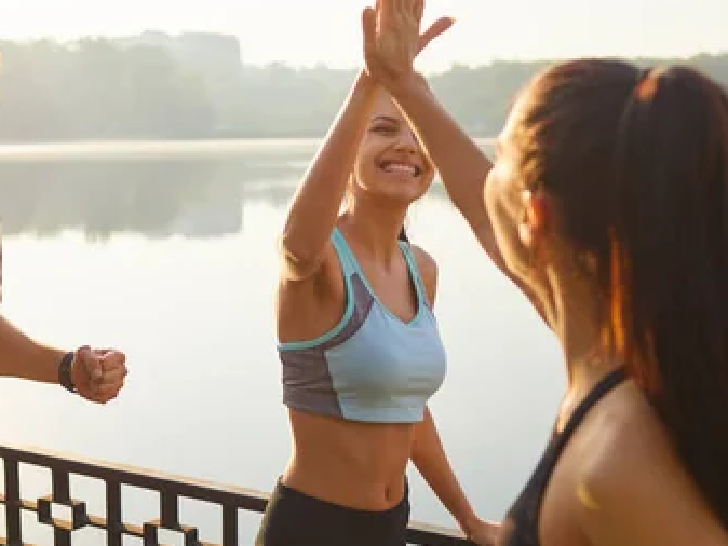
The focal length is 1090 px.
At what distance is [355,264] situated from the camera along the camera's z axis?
230cm

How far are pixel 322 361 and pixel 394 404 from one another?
18 centimetres

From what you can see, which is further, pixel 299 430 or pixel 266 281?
pixel 266 281

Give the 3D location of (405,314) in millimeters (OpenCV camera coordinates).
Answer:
(92, 92, 2433)

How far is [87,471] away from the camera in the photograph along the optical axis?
275cm

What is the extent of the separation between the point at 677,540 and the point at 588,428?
0.16 meters

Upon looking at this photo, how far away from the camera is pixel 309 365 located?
225 centimetres

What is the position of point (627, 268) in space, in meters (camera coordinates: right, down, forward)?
(0.28, 0.00, 1.16)

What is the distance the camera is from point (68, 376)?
97.8 inches

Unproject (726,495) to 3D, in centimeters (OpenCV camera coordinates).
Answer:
(37, 23, 112)

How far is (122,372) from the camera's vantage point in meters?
2.53

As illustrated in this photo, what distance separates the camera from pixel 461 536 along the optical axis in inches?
87.1

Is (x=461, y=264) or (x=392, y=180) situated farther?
(x=461, y=264)

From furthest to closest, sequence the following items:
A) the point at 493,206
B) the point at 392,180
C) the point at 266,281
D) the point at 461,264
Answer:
1. the point at 461,264
2. the point at 266,281
3. the point at 392,180
4. the point at 493,206

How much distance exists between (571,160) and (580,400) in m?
0.27

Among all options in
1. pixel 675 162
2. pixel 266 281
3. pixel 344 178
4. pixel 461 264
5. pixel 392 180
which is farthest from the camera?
pixel 461 264

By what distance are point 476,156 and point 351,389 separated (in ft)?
1.82

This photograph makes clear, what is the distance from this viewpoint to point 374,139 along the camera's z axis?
8.37 ft

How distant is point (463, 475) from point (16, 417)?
40.2 feet

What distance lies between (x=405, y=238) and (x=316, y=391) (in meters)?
0.58

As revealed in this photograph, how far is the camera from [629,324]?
3.81ft

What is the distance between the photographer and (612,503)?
1.10 meters

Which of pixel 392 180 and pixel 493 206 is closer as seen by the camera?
pixel 493 206
